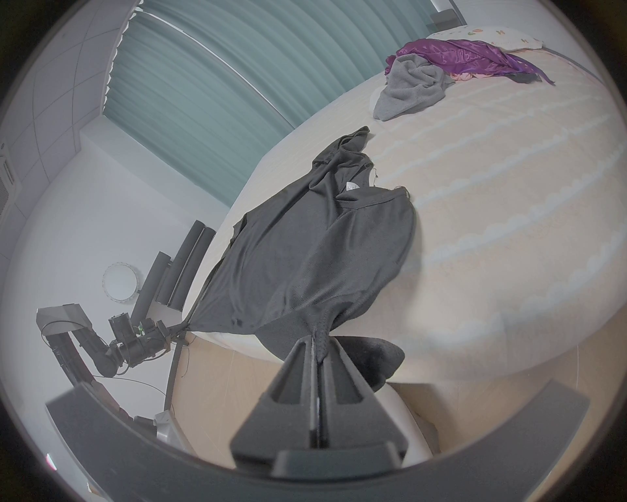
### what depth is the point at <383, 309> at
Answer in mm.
From where the picture was taken, the point at <383, 309> is about 155 millimeters away.

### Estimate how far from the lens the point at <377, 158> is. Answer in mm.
Relative to the camera, the point at <377, 158> sits at a depth of 279 millimeters.

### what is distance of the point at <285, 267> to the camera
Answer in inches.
The point at <285, 267> lies at roughly 10.8 inches from the camera.

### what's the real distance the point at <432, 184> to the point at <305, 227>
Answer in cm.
The point at <432, 184> and the point at <305, 227> sit about 21.1 centimeters from each other.

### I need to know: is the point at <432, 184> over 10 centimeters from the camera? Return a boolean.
true

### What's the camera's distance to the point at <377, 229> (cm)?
The z-distance from the camera to the point at <377, 229> is 19.4 centimeters.

